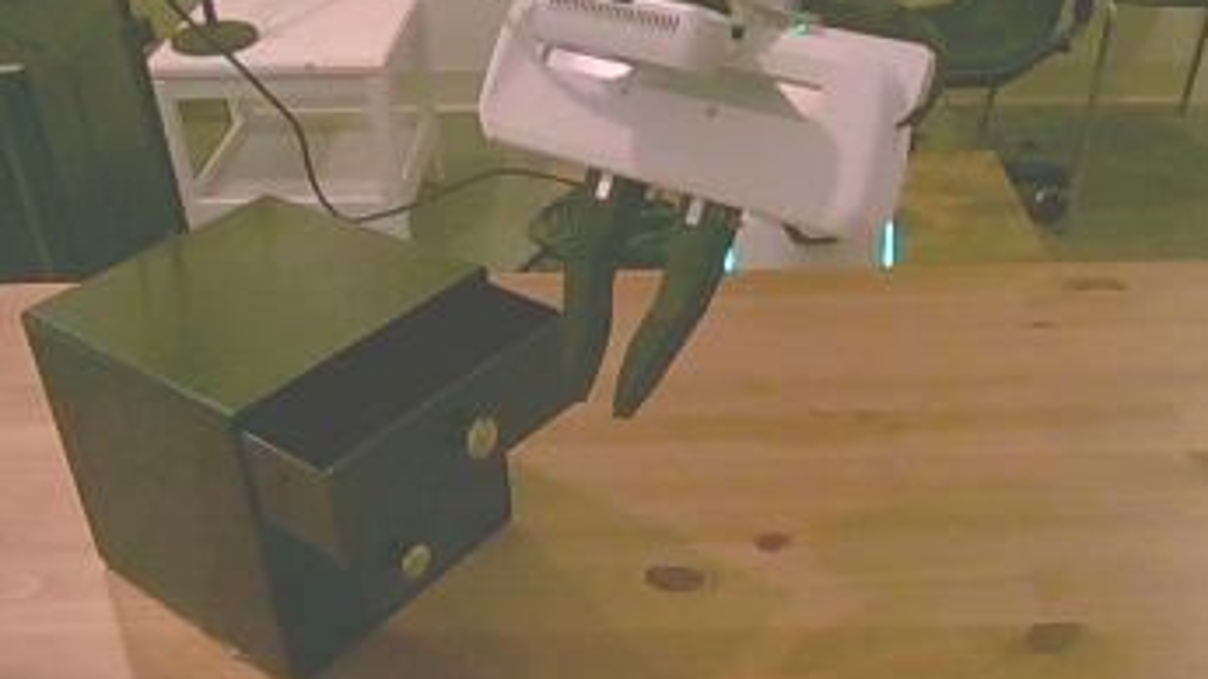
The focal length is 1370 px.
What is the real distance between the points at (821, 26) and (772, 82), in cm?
3.1
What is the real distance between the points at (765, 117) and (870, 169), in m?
0.05
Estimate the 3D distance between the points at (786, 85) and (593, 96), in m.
0.09
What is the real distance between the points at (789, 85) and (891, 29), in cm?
4.5
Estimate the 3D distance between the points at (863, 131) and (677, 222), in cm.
9.0
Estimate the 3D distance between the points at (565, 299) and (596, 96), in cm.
8.9
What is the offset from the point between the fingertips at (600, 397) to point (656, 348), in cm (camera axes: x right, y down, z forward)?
2.4, -2.1, -2.6
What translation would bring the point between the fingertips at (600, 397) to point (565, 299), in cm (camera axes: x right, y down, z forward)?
-1.5, -4.3, 0.1
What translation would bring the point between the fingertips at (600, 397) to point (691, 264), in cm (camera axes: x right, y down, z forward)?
3.8, -5.6, -3.2
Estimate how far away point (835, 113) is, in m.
0.53
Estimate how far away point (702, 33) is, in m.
0.56
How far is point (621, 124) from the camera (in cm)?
58.5
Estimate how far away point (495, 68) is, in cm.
62.0
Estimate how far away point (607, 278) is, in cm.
60.5
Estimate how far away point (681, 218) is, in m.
0.57
